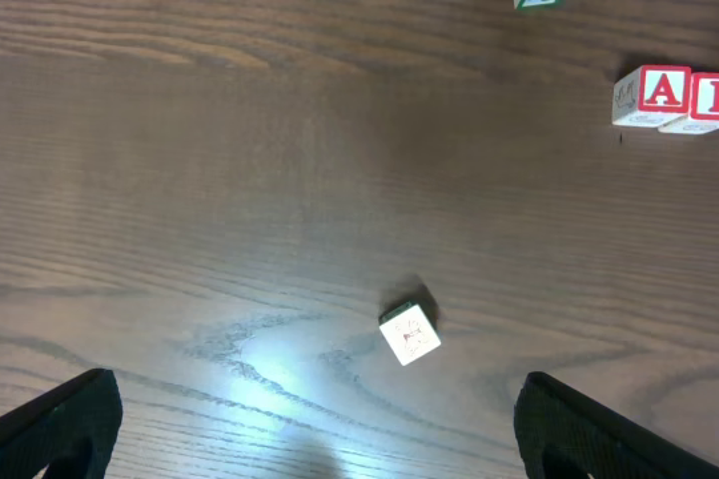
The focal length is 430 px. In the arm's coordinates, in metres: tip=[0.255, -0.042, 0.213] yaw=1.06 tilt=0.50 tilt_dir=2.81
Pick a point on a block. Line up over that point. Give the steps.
Block: pixel (651, 92)
Spot straight below the gripper: (341, 297)
Error right in the image ≈ 0.196 m
Error up in the image ≈ 0.136 m
Image right, in the arm's axes = (cos(yaw), sin(yaw)) = (cos(1.06), sin(1.06)) = (0.489, 0.872)
Image up, in the arm's axes = (-sin(yaw), cos(yaw)) = (-0.872, 0.489)
Move = error right × image right + error up × image up = 0.196 × (0.489, 0.872) + 0.136 × (-0.872, 0.489) = (-0.023, 0.237) m
Target = tip + move = (0.255, -0.042) + (-0.023, 0.237) = (0.232, 0.195) m
Length of the move = √((-0.023)² + 0.237²) = 0.238 m
Already lined up (within 0.02 m)? 0.238 ≥ 0.02, so no
